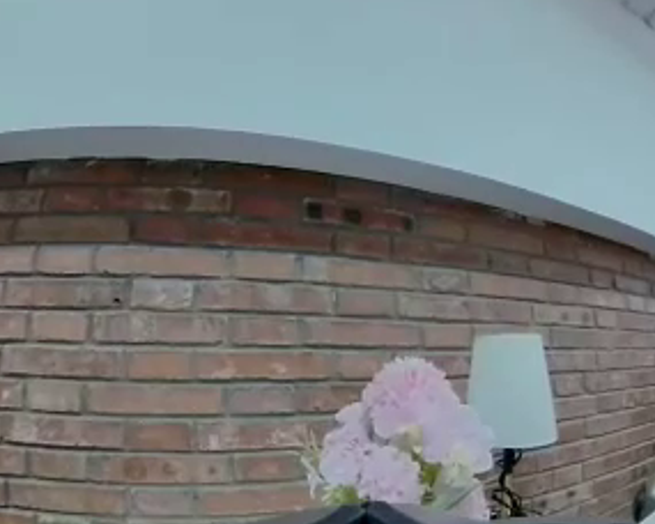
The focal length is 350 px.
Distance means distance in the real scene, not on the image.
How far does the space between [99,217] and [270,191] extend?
0.309m

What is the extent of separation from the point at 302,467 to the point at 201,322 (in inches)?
11.95

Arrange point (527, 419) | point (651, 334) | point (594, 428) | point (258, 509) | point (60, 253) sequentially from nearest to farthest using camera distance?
point (527, 419), point (258, 509), point (60, 253), point (594, 428), point (651, 334)

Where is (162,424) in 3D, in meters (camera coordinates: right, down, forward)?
(-0.278, 0.253, 0.503)

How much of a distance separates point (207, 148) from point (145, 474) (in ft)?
1.779

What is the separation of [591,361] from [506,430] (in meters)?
0.533

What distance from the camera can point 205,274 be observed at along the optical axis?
0.593m

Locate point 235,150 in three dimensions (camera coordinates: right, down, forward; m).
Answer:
(-0.151, -0.186, 0.577)

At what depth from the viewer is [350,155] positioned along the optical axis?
58.1 centimetres

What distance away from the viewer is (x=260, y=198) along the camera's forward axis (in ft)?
2.140

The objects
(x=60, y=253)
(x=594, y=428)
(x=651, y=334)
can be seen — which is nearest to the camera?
(x=60, y=253)

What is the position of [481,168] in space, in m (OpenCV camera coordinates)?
(0.273, -0.178, 0.602)

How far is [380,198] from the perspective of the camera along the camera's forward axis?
708 millimetres

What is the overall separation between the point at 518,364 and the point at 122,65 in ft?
2.545

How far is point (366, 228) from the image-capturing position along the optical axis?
682mm

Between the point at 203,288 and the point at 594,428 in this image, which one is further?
the point at 594,428

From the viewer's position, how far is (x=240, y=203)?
25.29 inches

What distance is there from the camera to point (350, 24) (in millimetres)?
616

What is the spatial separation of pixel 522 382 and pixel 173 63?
2.416 feet

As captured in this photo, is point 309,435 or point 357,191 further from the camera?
point 357,191

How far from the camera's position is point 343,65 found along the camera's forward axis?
1.924ft

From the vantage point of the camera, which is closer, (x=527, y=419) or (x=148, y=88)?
(x=527, y=419)

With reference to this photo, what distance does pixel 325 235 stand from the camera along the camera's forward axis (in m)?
0.660
